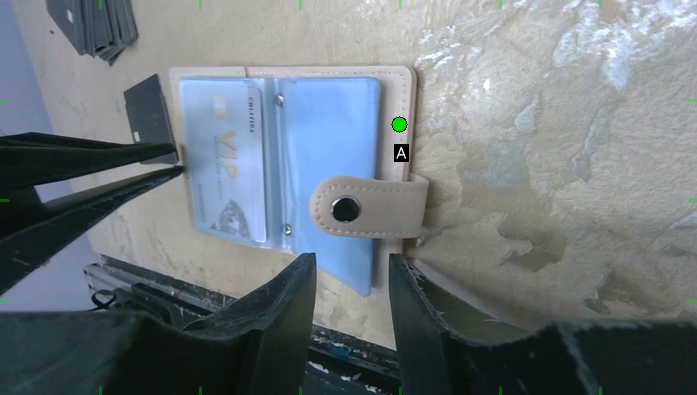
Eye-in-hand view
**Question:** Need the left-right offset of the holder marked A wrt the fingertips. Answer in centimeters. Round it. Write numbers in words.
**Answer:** right by two centimetres

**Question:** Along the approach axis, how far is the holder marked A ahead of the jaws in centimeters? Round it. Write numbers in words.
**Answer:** four centimetres

